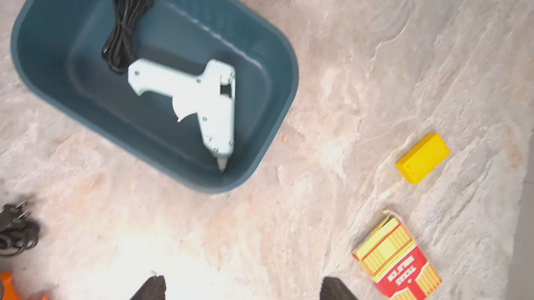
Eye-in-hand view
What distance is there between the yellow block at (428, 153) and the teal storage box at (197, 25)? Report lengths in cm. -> 32 cm
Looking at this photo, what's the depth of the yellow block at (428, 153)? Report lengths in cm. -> 32 cm
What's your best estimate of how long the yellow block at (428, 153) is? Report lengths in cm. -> 7 cm
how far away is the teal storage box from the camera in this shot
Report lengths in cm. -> 30 cm
